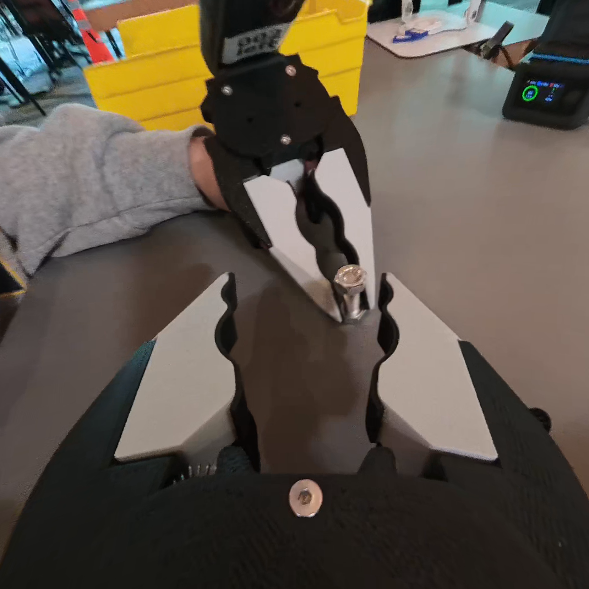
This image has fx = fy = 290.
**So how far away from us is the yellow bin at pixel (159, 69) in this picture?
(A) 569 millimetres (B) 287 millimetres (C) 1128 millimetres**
B

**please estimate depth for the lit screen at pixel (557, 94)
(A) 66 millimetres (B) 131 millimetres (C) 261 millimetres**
C

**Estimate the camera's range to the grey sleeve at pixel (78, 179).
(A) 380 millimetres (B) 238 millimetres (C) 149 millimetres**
B

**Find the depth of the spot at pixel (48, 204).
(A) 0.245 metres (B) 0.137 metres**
A

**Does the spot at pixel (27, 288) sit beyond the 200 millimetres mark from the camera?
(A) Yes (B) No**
A

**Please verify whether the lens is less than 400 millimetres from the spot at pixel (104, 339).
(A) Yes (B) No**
A

